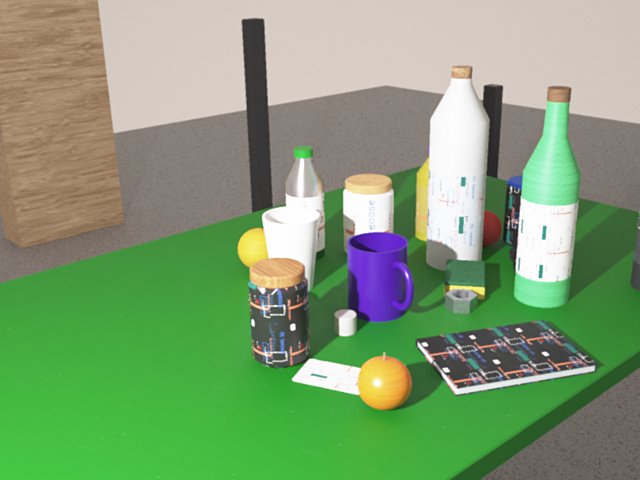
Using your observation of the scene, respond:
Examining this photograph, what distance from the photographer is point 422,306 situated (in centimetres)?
108.1

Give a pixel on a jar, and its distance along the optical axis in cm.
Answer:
(279, 312), 89.6 cm

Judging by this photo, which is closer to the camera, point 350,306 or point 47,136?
point 350,306

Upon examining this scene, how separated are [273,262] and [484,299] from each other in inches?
13.64

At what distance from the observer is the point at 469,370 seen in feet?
2.934

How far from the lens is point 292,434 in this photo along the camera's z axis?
80.0 cm

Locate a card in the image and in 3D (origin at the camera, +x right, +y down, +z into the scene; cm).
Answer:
(329, 376), at (1.1, 16.3, 90.7)

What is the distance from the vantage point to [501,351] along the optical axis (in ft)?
3.068

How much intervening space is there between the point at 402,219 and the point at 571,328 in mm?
486

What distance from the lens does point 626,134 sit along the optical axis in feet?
16.965

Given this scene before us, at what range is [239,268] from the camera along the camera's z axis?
4.029 feet

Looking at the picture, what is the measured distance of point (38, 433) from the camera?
2.666 ft

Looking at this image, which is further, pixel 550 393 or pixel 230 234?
pixel 230 234

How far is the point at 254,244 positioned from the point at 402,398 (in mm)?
441

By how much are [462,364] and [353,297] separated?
0.199 metres

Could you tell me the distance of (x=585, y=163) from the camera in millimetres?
4505

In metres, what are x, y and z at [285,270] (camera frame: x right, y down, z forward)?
(-0.041, 0.036, 0.904)

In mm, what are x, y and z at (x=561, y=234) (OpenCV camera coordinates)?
(327, -7, 1033)
